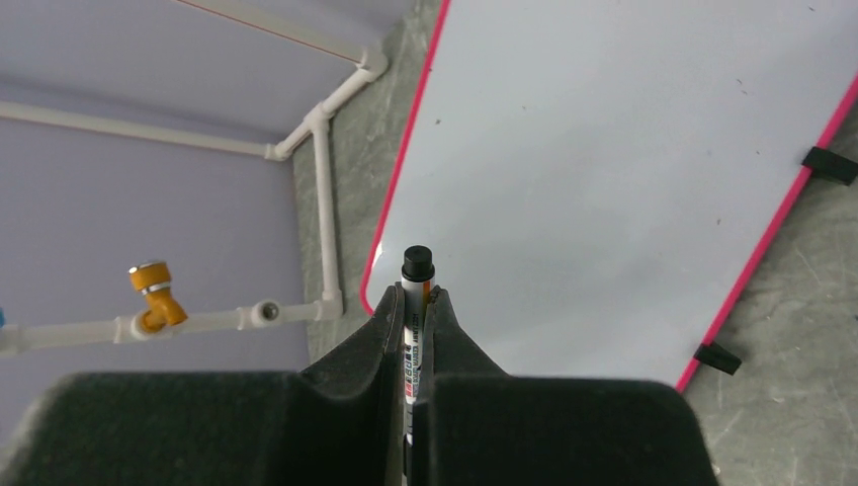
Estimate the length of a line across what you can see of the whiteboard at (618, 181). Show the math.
Real size ≈ 28.7 cm
Edges: (397, 164), (794, 196)
Size in pixels = sqrt((794 - 397)^2 + (196 - 164)^2) = 398 px
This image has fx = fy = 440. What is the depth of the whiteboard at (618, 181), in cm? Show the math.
Depth = focal length * real size / size in pixels = 440 * 28.7 / 398 = 31.7 cm
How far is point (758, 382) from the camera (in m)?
0.325
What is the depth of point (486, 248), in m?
0.365
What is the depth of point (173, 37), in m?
0.649
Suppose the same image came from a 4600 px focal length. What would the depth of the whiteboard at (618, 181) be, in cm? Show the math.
Depth = focal length * real size / size in pixels = 4600 * 28.7 / 398 = 331.7 cm
